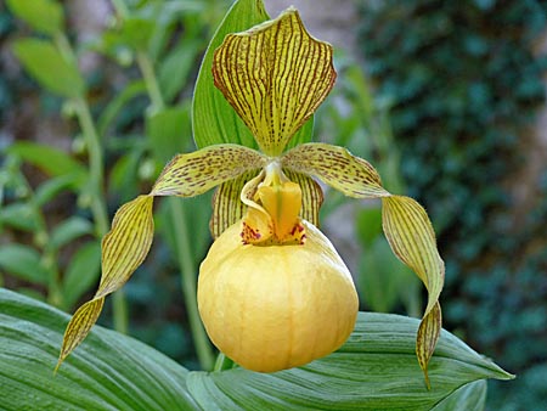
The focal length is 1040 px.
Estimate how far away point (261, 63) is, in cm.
24.5
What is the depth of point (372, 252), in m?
0.560
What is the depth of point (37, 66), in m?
0.507
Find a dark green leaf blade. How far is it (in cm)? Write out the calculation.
Pixel: (49, 67)
Opposite edges: (16, 40), (83, 94)
Size in the image = sqrt((83 - 16)^2 + (94 - 40)^2) = 86 px
Real size ≈ 4.2 cm
Depth = focal length * real size / size in the image = 1040 * 4.2 / 86 = 50.8 cm
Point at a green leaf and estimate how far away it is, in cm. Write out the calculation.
Pixel: (50, 159)
Opposite edges: (12, 145), (86, 174)
Size in the image = sqrt((86 - 12)^2 + (174 - 145)^2) = 79 px
Real size ≈ 4.0 cm
Depth = focal length * real size / size in the image = 1040 * 4.0 / 79 = 52.7 cm
